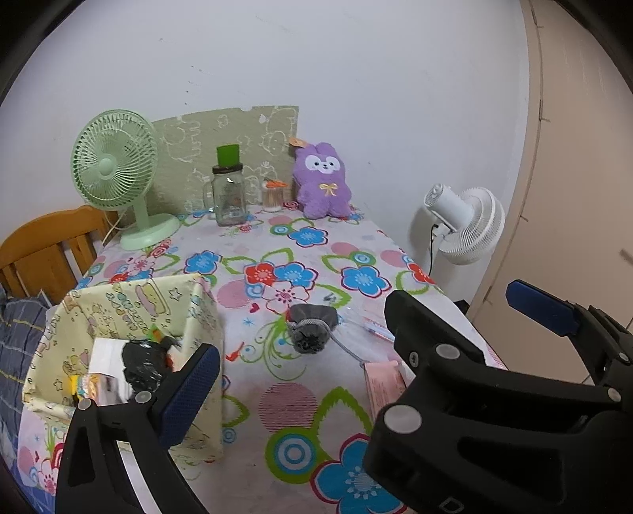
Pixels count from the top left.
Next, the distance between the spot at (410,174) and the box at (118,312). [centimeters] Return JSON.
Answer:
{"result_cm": 85.7}
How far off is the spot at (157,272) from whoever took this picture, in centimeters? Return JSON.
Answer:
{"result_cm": 38.2}
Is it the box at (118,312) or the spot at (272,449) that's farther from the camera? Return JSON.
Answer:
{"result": "box at (118,312)"}
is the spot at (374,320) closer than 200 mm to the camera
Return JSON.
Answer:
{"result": false}
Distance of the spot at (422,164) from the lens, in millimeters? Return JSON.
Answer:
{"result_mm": 731}
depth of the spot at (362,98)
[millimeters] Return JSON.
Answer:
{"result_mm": 557}
